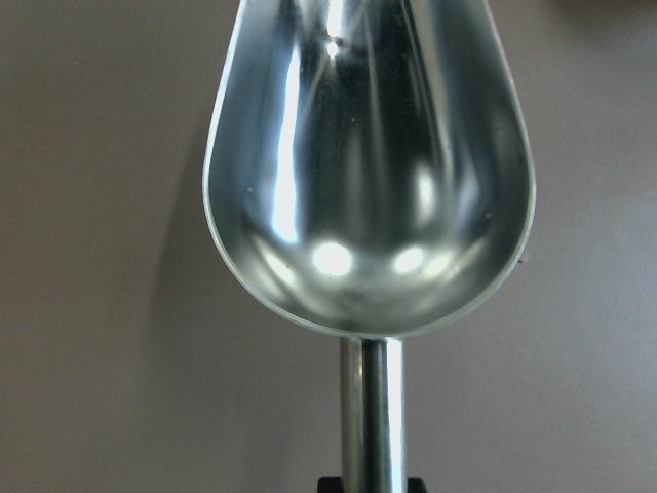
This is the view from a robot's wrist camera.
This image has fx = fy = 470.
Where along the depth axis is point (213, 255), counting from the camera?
21.7 cm
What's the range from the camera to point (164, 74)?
22.2 cm
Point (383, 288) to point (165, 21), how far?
17.9 cm
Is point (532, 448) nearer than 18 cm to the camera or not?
no
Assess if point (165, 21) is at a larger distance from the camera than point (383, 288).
yes
